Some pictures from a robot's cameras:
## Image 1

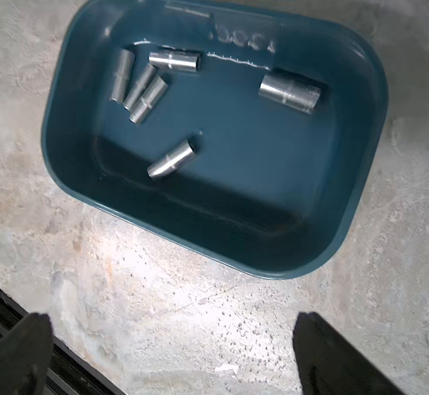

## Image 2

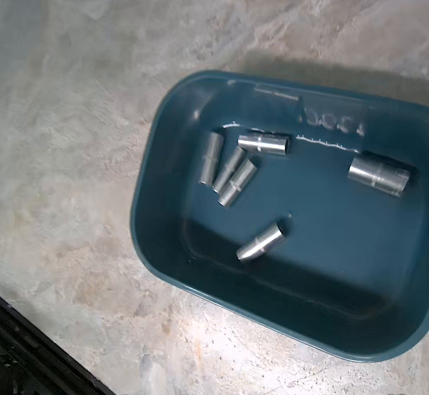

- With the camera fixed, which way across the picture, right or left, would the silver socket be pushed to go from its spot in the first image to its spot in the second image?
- right
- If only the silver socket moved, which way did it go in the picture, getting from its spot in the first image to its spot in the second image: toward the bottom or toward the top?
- toward the bottom
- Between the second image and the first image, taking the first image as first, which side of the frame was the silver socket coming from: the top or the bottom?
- the top
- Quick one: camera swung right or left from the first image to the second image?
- left
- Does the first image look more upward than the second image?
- no
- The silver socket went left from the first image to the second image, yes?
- no
